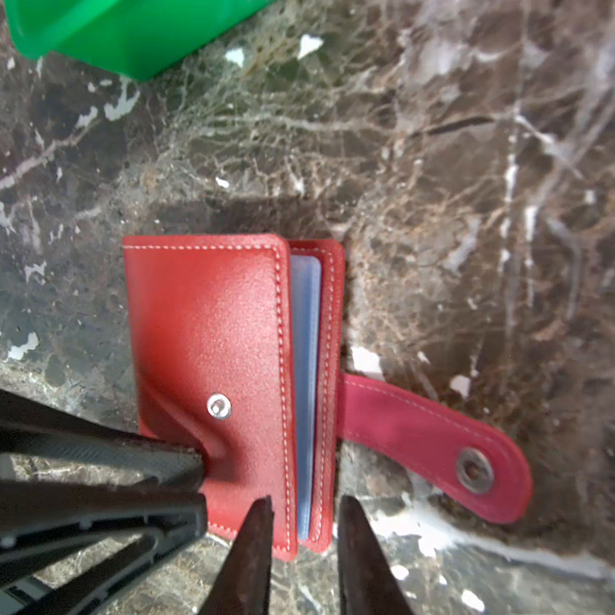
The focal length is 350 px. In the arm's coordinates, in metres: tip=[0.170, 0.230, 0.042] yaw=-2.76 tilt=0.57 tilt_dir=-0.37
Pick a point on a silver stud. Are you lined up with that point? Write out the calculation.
Silver stud: at (474, 470)
Going straight down, the gripper lands at: (329, 472)
Offset right in the picture ~ 0.043 m
Offset up in the picture ~ 0.012 m
Picture right, in the arm's axes = (cos(yaw), sin(yaw)) = (cos(-2.76), sin(-2.76)) = (-0.928, -0.372)
Picture up, in the arm's axes = (-sin(yaw), cos(yaw)) = (0.372, -0.928)
Move = offset right * picture right + offset up * picture up = 0.043 * (-0.928, -0.372) + 0.012 * (0.372, -0.928) = (-0.035, -0.027) m
New position = tip + move = (0.170, 0.230) + (-0.035, -0.027) = (0.135, 0.203) m
Distance to move = sqrt((-0.035)**2 + (-0.027)**2) = 0.044 m
Lined up (within 0.02 m)? 0.044 >= 0.02, so no
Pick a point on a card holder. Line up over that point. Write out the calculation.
Card holder: at (208, 287)
Going straight down, the gripper lands at: (329, 472)
Offset right in the picture ~ -0.035 m
Offset up in the picture ~ 0.058 m
Picture right, in the arm's axes = (cos(yaw), sin(yaw)) = (cos(-2.76), sin(-2.76)) = (-0.928, -0.372)
Picture up, in the arm's axes = (-sin(yaw), cos(yaw)) = (0.372, -0.928)
Move = offset right * picture right + offset up * picture up = -0.035 * (-0.928, -0.372) + 0.058 * (0.372, -0.928) = (0.054, -0.041) m
New position = tip + move = (0.170, 0.230) + (0.054, -0.041) = (0.224, 0.189) m
Distance to move = sqrt(0.054**2 + (-0.041)**2) = 0.068 m
Lined up to begin with (within 0.02 m)? 0.068 >= 0.02, so no
